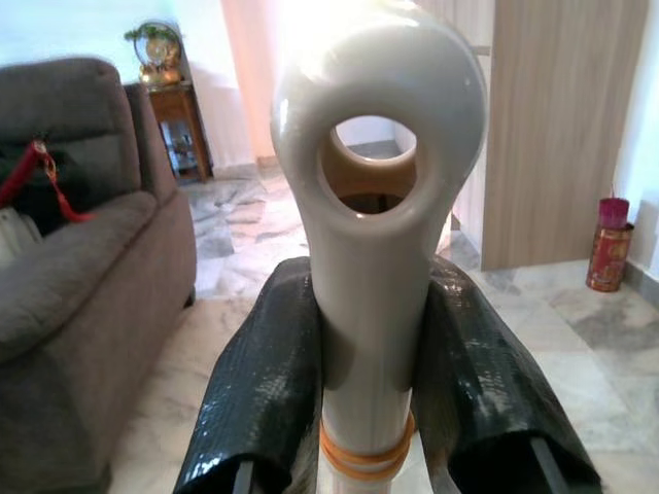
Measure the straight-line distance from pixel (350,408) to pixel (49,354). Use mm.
897 mm.
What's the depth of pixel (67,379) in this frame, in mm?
803 mm.
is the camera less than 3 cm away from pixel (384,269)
No.
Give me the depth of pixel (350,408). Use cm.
8.7 cm.
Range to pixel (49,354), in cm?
78.6 cm.
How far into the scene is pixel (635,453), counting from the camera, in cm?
85.4 cm.
